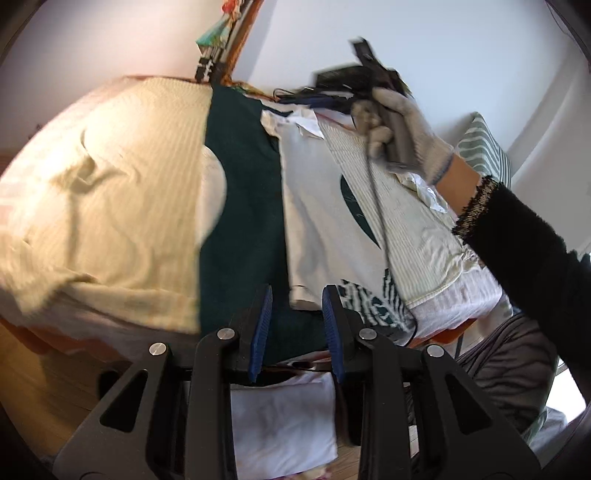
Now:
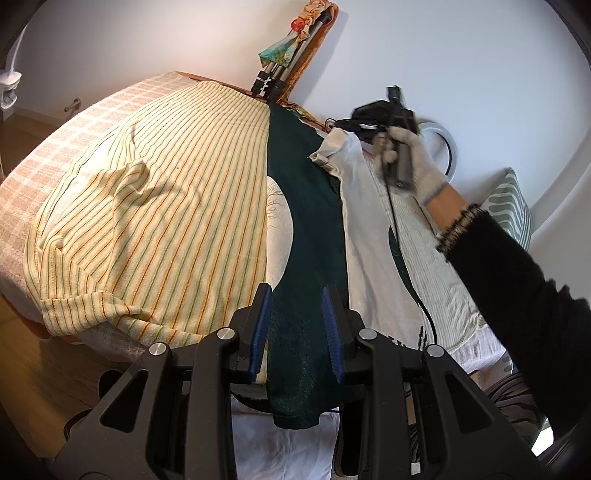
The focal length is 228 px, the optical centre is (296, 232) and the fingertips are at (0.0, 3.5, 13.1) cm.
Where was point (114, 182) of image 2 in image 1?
[66, 179]
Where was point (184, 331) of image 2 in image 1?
[123, 287]
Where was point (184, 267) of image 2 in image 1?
[124, 235]
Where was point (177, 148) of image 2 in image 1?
[121, 139]
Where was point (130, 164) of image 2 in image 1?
[80, 161]
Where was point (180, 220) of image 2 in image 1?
[122, 197]
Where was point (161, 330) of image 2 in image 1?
[102, 289]
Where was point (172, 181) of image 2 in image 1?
[116, 167]
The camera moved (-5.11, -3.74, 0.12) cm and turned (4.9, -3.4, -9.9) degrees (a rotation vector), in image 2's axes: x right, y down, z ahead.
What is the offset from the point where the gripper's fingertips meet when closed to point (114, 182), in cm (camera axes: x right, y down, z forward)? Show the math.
Same point in image 1: (66, 179)
Lens distortion: too large to triangulate
Depth by eye ≈ 16.3 cm
Right of the camera ≈ -17.4 cm
Down from the camera ≈ -4.8 cm
Offset = (right, down, depth) − fingertips = (-17.4, -4.8, 16.3) − (0.0, 3.5, 13.1) = (-17.4, -8.3, 3.2) cm
If I closed now, would that point be between the fingertips? no
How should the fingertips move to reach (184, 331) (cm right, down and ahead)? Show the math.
Same point in image 1: (123, 287)
Lens distortion: too large to triangulate
Depth by eye ≈ 13.6 cm
Right of the camera ≈ -7.8 cm
Down from the camera ≈ 6.9 cm
Offset = (right, down, depth) − fingertips = (-7.8, 6.9, 13.6) − (0.0, 3.5, 13.1) = (-7.8, 3.4, 0.5) cm
If I closed now, would that point be between the fingertips? no
